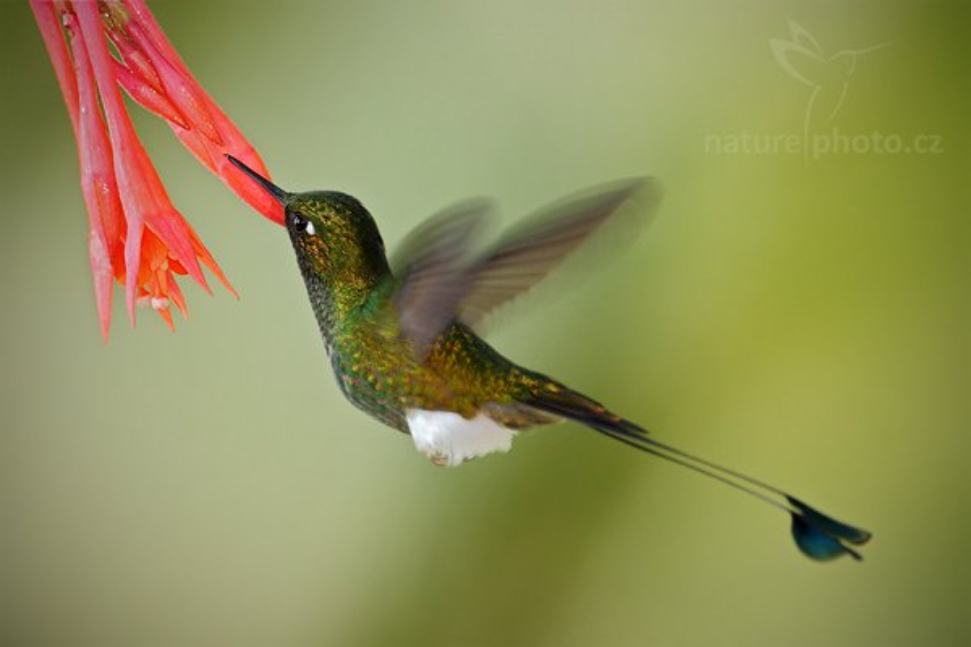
the hovering hummingbird located at (442, 350) real-world length: 122mm.
